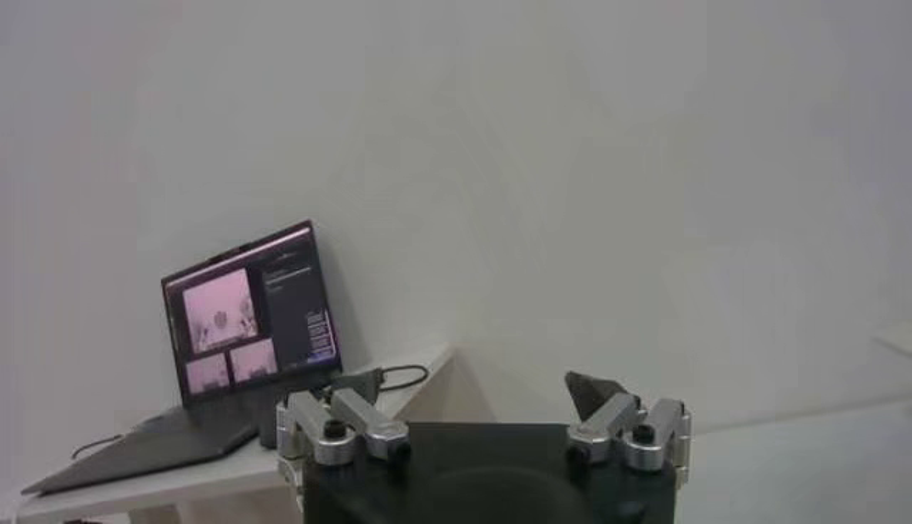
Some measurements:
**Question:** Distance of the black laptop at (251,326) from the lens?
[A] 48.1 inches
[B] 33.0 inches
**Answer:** [B] 33.0 inches

